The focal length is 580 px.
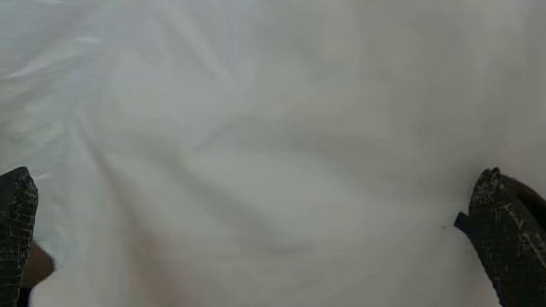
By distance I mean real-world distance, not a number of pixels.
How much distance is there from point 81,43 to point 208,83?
51 mm

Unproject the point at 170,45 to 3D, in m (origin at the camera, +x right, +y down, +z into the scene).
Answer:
(-0.034, -0.035, 0.191)

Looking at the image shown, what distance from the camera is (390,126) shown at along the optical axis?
7.11 inches

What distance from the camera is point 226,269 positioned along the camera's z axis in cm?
18.7

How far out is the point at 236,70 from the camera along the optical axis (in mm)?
185

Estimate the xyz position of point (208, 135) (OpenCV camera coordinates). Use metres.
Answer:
(-0.021, -0.006, 0.186)

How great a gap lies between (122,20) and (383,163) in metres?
0.099

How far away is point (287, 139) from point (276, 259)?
0.038 meters

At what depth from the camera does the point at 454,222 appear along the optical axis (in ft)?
0.598

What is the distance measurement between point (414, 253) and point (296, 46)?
74 mm

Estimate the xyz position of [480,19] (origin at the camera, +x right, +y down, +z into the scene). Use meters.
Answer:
(0.059, -0.038, 0.178)

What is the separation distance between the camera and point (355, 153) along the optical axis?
0.594 feet

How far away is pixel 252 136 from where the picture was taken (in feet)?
0.604

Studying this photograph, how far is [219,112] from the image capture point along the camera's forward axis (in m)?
0.185

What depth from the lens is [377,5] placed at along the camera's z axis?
180 mm

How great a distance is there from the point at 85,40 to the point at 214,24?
0.160 ft

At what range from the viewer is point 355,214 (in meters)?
0.181

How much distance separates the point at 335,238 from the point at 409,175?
3.0 cm
